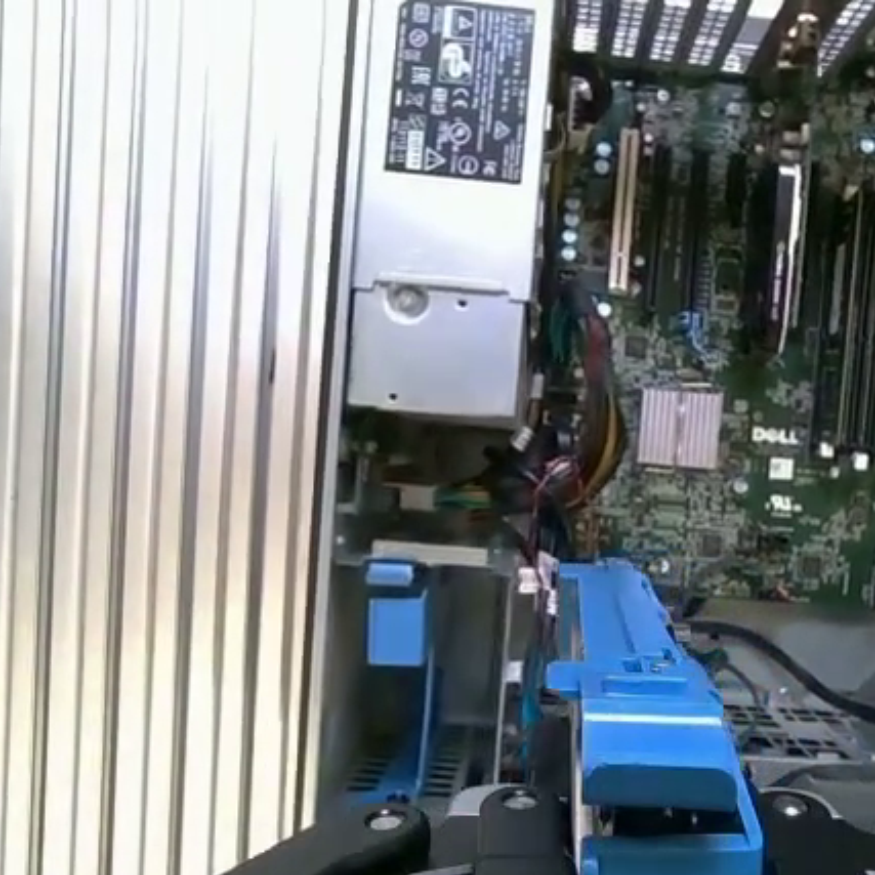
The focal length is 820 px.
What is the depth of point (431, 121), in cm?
30.0
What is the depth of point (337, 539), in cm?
31.1
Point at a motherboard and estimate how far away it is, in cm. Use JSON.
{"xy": [857, 296], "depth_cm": 45.4}
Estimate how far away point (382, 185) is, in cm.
30.0
